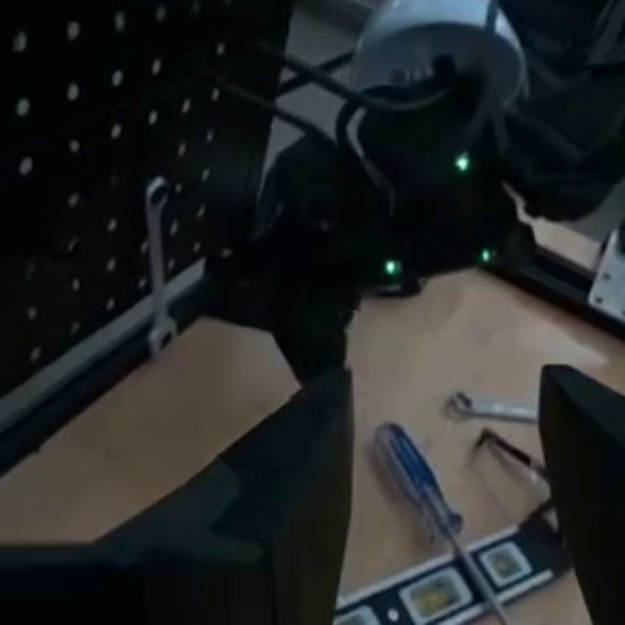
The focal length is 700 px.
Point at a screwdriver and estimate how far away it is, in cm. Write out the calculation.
Position in the image: (406, 464)
Edge pixels: (380, 427), (506, 612)
Apparent size = sqrt((506 - 380)**2 + (612 - 427)**2) = 224 px
Real size ~ 14.9 cm
Depth = focal length * real size / apparent size = 700 * 14.9 / 224 = 46.6 cm
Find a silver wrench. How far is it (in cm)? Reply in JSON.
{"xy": [156, 190], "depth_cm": 45.8}
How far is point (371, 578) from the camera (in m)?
0.433
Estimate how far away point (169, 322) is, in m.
0.525
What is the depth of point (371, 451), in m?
0.514
